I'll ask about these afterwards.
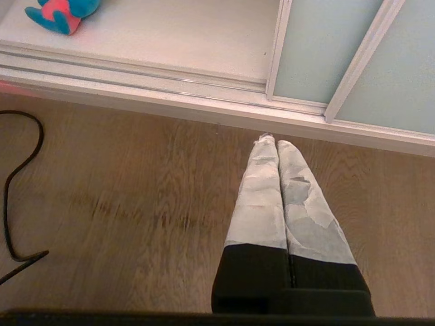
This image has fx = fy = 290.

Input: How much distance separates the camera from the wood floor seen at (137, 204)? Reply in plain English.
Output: 69.4 cm or so.
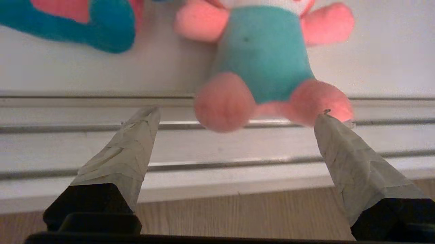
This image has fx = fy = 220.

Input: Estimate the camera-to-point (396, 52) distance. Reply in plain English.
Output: The depth is 27.6 cm.
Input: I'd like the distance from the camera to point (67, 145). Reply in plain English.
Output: About 20.4 cm from the camera.
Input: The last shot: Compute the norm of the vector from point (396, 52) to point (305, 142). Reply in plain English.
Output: Around 17.2 cm, point to point.
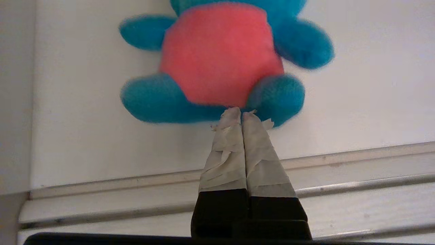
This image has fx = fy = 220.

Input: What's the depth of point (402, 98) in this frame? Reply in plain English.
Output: Looks like 19.8 cm.
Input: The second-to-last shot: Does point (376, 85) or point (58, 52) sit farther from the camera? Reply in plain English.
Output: The farther one is point (376, 85).
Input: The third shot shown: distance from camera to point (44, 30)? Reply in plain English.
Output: 20.8 cm from the camera.
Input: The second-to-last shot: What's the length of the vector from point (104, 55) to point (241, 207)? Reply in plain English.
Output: They're about 24.3 cm apart.
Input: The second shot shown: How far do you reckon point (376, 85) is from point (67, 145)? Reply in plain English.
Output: I'd say 35.2 cm.
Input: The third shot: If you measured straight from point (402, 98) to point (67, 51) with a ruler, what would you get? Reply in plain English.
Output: Roughly 31.8 cm.
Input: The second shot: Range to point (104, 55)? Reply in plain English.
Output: Somewhere near 20.8 cm.
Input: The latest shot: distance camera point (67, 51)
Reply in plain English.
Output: Looks like 21.1 cm.
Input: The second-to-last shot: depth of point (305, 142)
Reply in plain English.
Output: It's roughly 24.9 cm from the lens.
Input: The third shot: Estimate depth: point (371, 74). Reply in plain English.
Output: That's 20.2 cm.
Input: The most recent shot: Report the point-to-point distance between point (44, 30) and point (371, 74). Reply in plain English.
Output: roughly 31.2 cm
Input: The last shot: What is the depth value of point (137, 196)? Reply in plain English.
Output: It's about 19.8 cm away.
